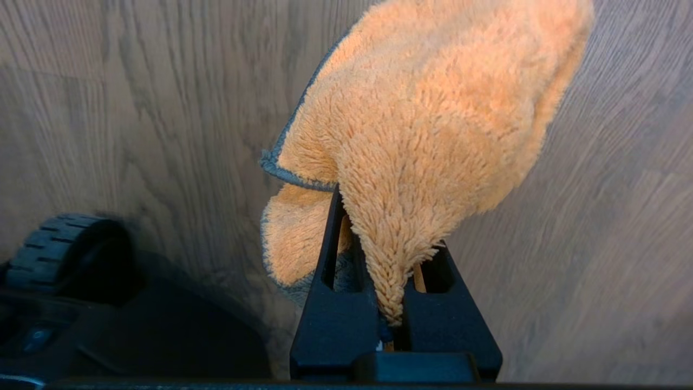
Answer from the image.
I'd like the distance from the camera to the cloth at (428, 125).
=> approx. 8.6 centimeters
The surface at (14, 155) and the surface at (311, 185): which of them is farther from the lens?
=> the surface at (14, 155)
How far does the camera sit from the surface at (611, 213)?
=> approx. 42.8 centimeters
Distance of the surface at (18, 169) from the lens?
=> approx. 45.0 centimeters
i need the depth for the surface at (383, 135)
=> approx. 9.0 centimeters
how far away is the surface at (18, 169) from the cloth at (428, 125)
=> approx. 58.3 centimeters
